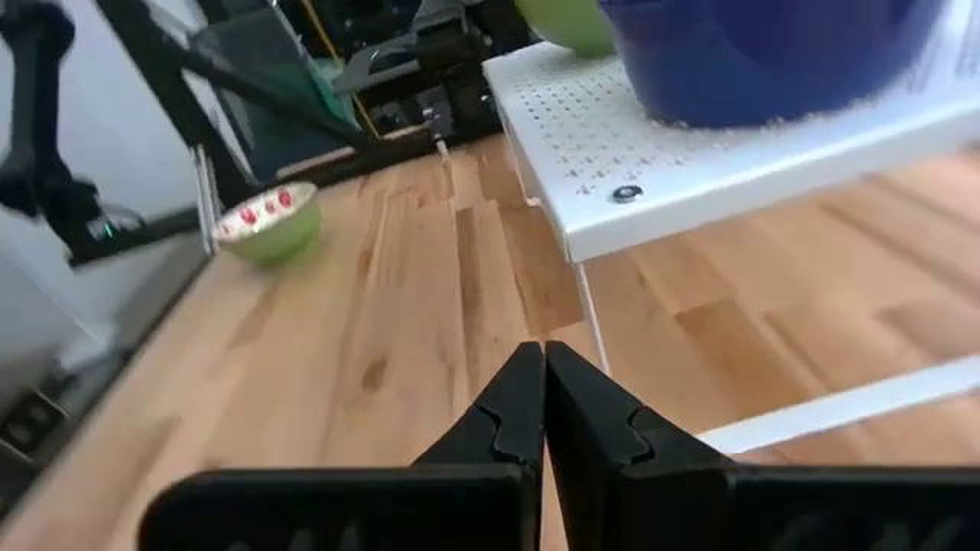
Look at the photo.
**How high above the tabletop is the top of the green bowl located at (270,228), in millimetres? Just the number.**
54

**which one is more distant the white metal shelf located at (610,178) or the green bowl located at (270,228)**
green bowl

